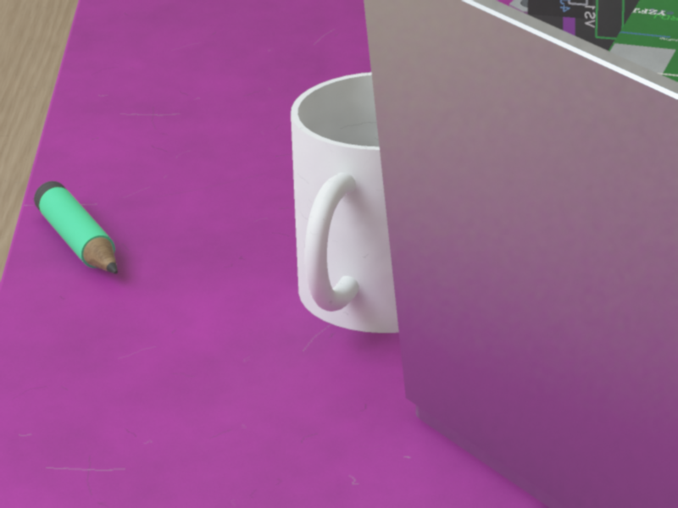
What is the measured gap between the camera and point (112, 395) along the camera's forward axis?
3.364 ft

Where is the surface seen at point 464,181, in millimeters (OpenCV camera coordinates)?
(48, -28, 894)

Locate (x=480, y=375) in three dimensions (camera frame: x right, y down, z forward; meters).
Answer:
(0.057, 0.049, 0.940)

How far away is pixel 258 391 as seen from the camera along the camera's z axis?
40.35 inches

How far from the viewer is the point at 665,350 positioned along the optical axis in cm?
82.6

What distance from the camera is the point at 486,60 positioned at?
0.85 metres

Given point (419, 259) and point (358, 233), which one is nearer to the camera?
point (419, 259)

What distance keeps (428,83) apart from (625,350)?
129 millimetres

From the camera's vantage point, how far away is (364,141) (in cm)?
111.2

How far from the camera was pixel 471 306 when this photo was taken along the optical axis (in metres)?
0.93

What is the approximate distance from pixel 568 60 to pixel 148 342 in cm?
32.5

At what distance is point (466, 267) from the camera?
0.92 metres

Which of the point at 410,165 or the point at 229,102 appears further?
the point at 229,102

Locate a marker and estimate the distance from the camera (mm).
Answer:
[75, 226], 1136 mm

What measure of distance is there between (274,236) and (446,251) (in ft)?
0.79

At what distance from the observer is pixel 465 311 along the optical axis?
0.93 metres

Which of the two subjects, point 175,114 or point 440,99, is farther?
point 175,114

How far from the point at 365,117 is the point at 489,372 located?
0.21 meters
